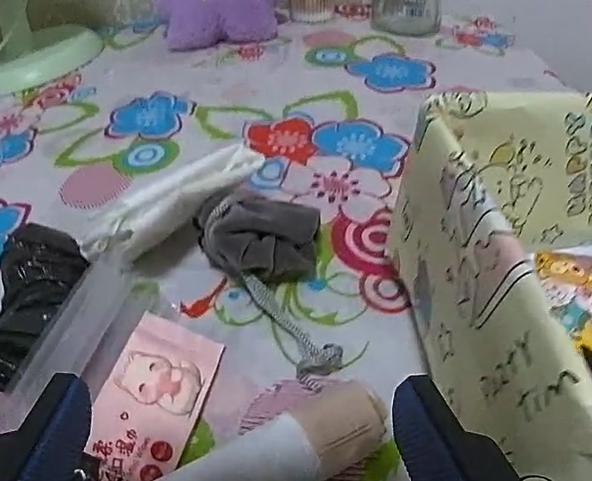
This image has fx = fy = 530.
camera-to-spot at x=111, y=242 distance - 0.234m
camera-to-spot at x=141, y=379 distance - 0.203m
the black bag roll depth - 0.220m
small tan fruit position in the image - not visible
